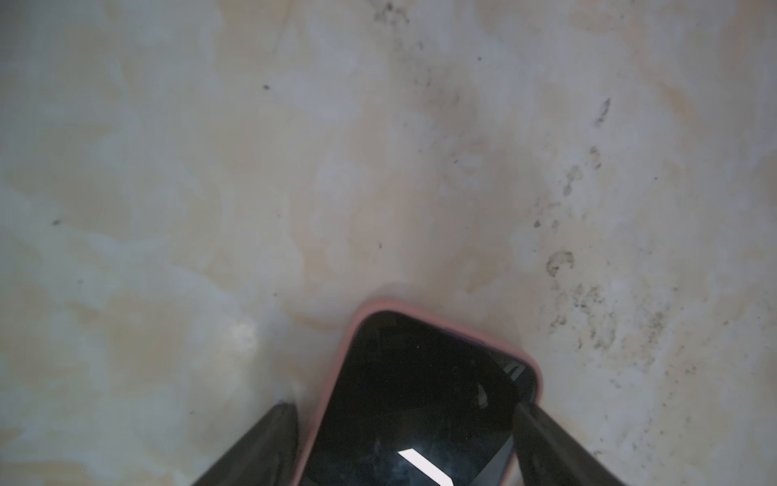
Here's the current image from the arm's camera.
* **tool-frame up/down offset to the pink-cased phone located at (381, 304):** 1.3 inches up
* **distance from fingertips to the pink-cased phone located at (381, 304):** 1.4 inches
